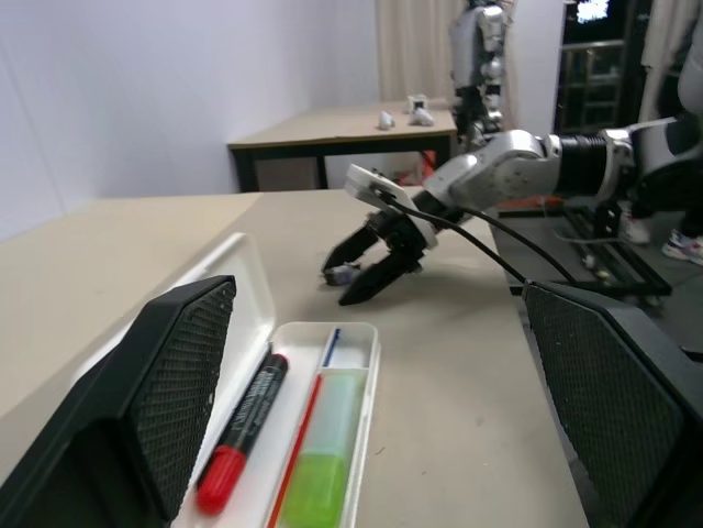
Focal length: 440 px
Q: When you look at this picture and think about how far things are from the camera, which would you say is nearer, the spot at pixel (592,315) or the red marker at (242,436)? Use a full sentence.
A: Measured from the camera, the closer of the spot at pixel (592,315) and the red marker at (242,436) is the spot at pixel (592,315).
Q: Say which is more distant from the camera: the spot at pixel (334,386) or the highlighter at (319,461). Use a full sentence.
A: In this photo, of the spot at pixel (334,386) and the highlighter at (319,461), the more distant one is the spot at pixel (334,386).
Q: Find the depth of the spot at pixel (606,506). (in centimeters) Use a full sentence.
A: Along the camera's viewing axis, the spot at pixel (606,506) is 7.2 cm out.
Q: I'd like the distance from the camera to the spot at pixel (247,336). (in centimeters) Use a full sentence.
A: Along the camera's viewing axis, the spot at pixel (247,336) is 34.3 cm out.
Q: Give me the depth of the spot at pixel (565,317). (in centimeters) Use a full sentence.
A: The spot at pixel (565,317) appears at a camera distance of 8.6 cm.
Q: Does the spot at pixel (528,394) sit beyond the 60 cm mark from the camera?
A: no
